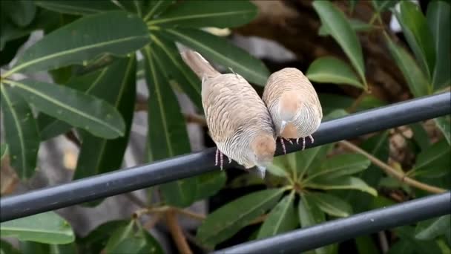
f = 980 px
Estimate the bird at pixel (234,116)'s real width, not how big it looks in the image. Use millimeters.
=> approximately 61 millimeters
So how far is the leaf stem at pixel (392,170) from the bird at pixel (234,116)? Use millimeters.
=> approximately 470 millimeters
